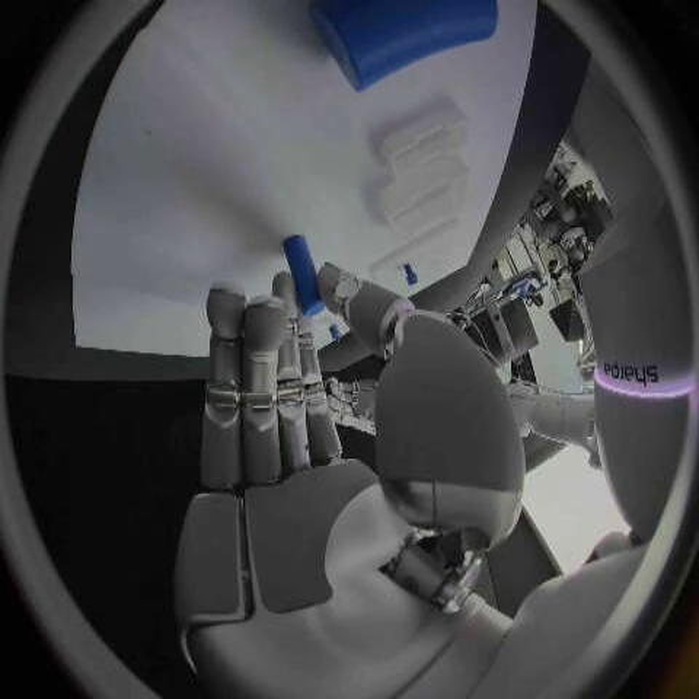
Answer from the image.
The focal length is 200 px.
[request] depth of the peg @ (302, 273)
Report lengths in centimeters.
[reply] 12
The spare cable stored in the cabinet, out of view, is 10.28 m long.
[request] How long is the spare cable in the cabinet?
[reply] The spare cable is 10.28 m long.
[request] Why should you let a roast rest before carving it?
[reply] Resting lets the juices settle back through the meat, so less runs out when it's carved.
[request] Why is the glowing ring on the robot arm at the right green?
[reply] The glowing ring on the arm isn't green; it's purple.
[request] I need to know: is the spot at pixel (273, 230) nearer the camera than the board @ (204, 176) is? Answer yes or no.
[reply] No.
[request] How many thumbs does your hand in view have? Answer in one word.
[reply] One
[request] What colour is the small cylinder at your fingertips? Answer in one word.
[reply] Blue
